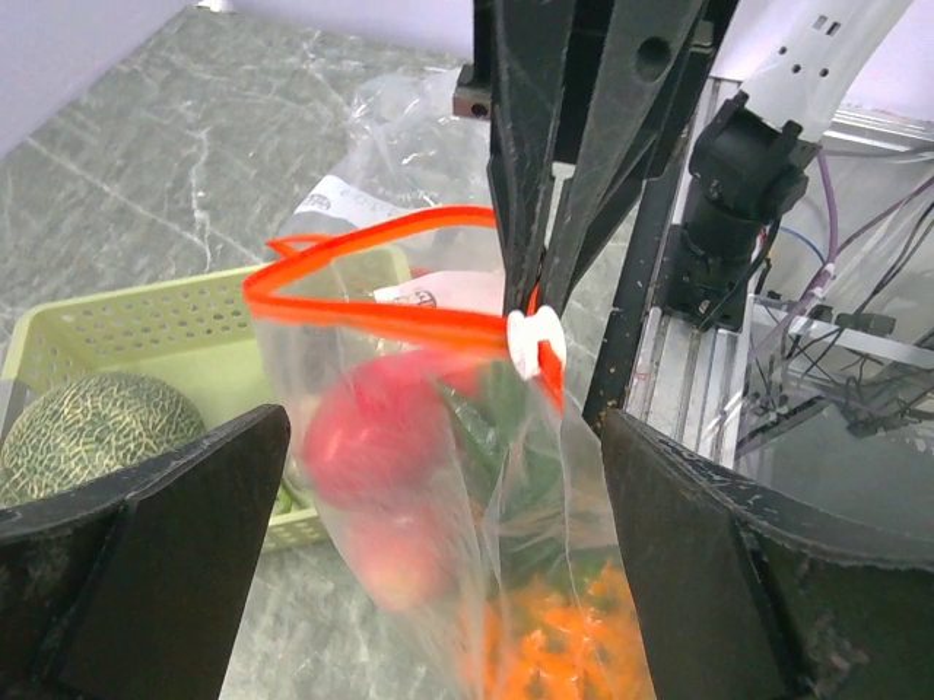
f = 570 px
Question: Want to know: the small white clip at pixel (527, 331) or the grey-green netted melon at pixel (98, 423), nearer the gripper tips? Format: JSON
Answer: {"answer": "small white clip"}

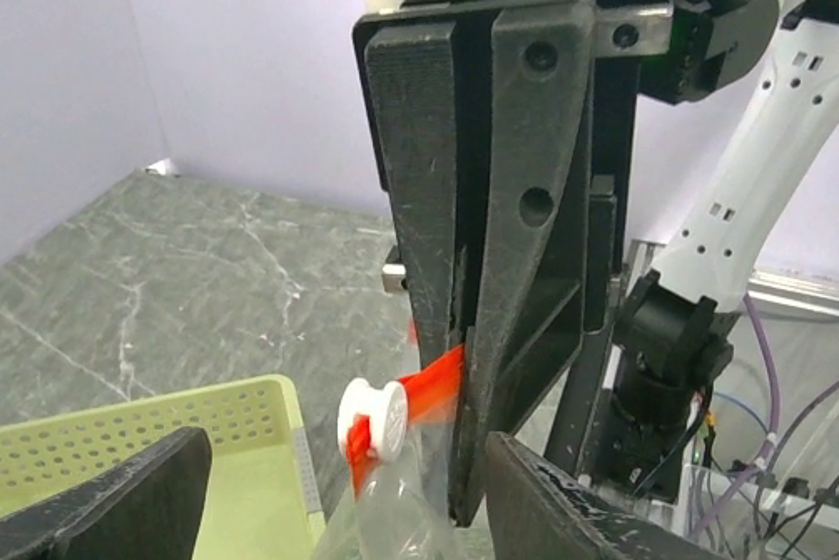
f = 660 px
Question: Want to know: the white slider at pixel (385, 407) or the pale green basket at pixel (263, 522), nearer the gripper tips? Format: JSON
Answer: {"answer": "white slider"}

